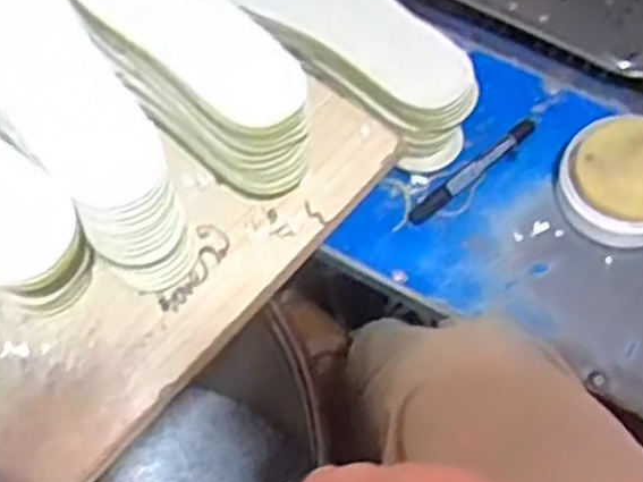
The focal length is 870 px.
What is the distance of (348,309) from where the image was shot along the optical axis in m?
1.166

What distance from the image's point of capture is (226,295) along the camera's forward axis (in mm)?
631

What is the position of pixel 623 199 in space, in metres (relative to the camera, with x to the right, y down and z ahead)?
(0.238, -0.032, 0.680)

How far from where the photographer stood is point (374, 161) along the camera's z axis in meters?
0.694

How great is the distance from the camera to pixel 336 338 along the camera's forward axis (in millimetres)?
1073

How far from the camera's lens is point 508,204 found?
2.343ft

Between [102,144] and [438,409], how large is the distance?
0.278 m

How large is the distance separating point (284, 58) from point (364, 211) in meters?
0.155

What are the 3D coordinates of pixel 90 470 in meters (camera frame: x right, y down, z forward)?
(-0.152, 0.151, 0.563)

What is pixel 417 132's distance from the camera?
2.312ft

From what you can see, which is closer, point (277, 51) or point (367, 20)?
point (277, 51)

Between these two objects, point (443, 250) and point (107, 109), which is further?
point (443, 250)

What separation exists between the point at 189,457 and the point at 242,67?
563mm

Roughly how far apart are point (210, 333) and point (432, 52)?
0.281 meters

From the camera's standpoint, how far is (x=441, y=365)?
588mm

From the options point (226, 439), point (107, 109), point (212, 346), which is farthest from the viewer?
point (226, 439)

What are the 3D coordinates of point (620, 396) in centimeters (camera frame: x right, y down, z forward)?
(22.2, 11.5, 62.4)

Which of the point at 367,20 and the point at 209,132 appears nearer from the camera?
the point at 209,132

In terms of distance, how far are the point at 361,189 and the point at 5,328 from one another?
11.06 inches

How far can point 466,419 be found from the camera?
1.870ft

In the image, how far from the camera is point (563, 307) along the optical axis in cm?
66.0

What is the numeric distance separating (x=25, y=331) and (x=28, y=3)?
0.222 m

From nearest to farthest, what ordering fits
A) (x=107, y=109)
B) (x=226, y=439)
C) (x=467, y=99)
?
(x=107, y=109)
(x=467, y=99)
(x=226, y=439)
